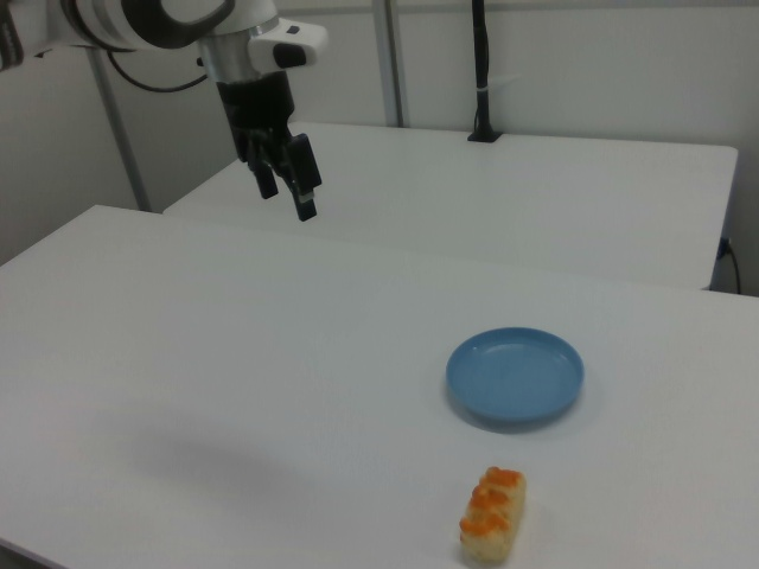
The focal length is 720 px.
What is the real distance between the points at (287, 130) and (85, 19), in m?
0.222
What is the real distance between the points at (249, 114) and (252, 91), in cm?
2.5
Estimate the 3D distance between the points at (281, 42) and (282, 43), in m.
0.002
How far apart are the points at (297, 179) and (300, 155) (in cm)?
2.6
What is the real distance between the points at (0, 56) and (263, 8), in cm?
24.6
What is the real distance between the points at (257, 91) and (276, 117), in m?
0.035
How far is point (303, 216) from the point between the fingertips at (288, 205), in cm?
5.1
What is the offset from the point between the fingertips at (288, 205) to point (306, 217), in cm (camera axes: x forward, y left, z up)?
-4.4, -2.6, -1.8
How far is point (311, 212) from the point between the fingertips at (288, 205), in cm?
5.7
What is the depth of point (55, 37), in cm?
68.0
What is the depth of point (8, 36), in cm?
63.9
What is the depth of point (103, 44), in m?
0.688
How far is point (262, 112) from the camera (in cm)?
76.1
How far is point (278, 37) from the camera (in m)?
0.717
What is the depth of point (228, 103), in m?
0.766
